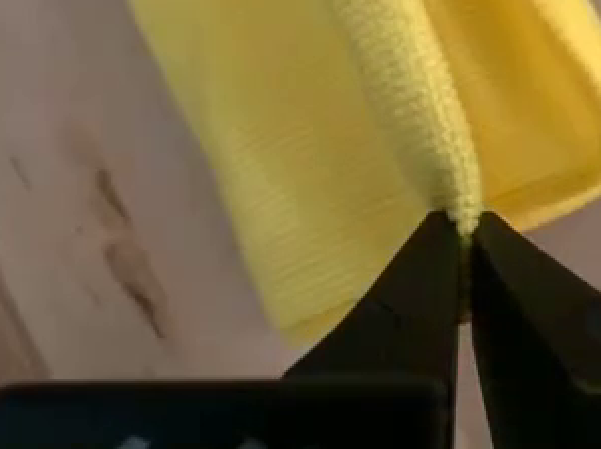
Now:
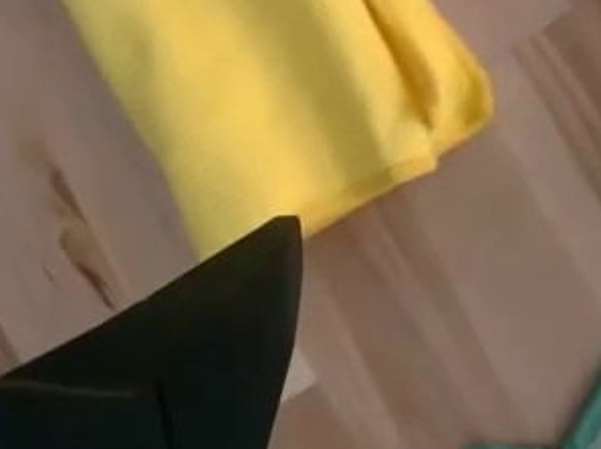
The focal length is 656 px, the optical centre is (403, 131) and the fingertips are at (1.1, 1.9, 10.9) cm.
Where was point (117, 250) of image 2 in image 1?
[171, 273]
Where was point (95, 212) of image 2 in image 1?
[147, 225]
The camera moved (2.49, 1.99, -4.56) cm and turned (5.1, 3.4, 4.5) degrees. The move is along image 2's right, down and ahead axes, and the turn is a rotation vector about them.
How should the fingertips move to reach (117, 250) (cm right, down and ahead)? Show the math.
Same point in image 1: (171, 273)
Lens distortion: small
Corrected for the turn = (171, 273) rotated by (-5.1, -3.4, -4.5) degrees = (135, 360)
Parallax in y = 360 − 250 = 110 px
Pixels from centre = 360 − 131 = 229 px
Depth = (focal length × move down − pixels from centre × move ahead) / parallax = (656 × 1.99 − 229 × (-4.56)) / 110 = (1305.44 − (-1044.24)) / 110 = 2349.68 / 110 = 21.4 cm
Right of the camera = (x − centre x) × depth / focal length = (117 − 403) × 21.4 / 656 = -9.3 cm
Down from the camera = (y − centre y) × depth / focal length = (250 − 131) × 21.4 / 656 = 3.9 cm
From the fingertips = (right, down, depth) − fingertips = (-9.3, 3.9, 21.4) − (1.1, 1.9, 10.9) = (-10.4, 2.0, 10.5) cm
Would the fingertips close on that exact spot? no
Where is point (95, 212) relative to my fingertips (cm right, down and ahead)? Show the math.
Same point in image 1: (147, 225)
Lens distortion: small
Corrected for the turn = (147, 225) rotated by (-5.1, -3.4, -4.5) degrees = (107, 311)
Parallax in y = 311 − 212 = 99 px
Pixels from centre = 311 − 131 = 180 px
Depth = (focal length × move down − pixels from centre × move ahead) / parallax = (656 × 1.99 − 180 × (-4.56)) / 99 = (1305.44 − (-820.8)) / 99 = 2126.24 / 99 = 21.5 cm
Right of the camera = (x − centre x) × depth / focal length = (95 − 403) × 21.5 / 656 = -10.1 cm
Down from the camera = (y − centre y) × depth / focal length = (212 − 131) × 21.5 / 656 = 2.7 cm
From the fingertips = (right, down, depth) − fingertips = (-10.1, 2.7, 21.5) − (1.1, 1.9, 10.9) = (-11.2, 0.8, 10.6) cm
Would the fingertips close on that exact spot? no
